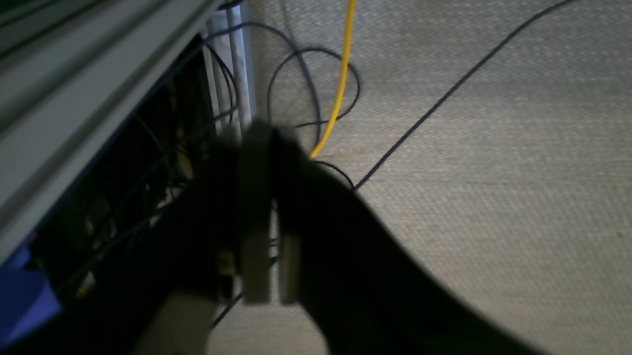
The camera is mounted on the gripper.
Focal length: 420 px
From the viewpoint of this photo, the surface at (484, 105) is 603 mm away.
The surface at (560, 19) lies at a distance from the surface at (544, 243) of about 353 mm.
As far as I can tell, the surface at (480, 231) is 712 mm from the camera.
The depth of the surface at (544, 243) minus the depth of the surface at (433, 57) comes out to 153 mm.
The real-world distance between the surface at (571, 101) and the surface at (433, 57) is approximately 197 mm.
